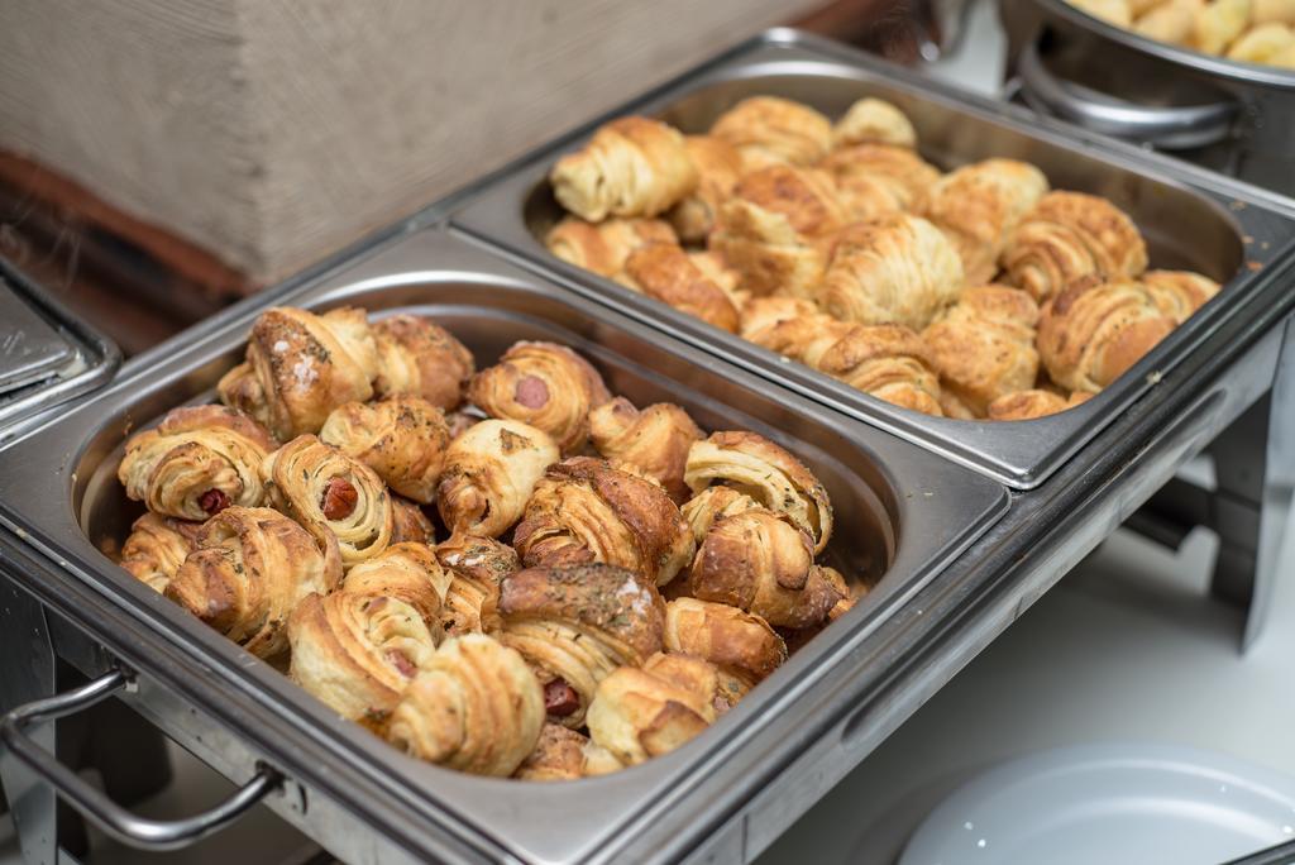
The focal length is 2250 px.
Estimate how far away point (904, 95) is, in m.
1.298
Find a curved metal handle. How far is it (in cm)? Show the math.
Position in the image: (1121, 110)
Opposite edges: (1022, 85), (1227, 137)
Span in pixels = sqrt((1227 - 1022)^2 + (137 - 85)^2) = 211 px
True span: about 12.2 cm
Distance from the camera = focal length * true span / span in pixels = 2250 * 12.2 / 211 = 130.1 cm
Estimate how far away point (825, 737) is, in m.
0.891
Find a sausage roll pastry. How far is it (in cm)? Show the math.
Position in the image: (602, 522)
Opposite edges: (526, 506), (692, 539)
Span in pixels = sqrt((692 - 526)^2 + (539 - 506)^2) = 169 px
True span: about 7.3 cm
Distance from the camera = focal length * true span / span in pixels = 2250 * 7.3 / 169 = 97.2 cm
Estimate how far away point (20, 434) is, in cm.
101.2
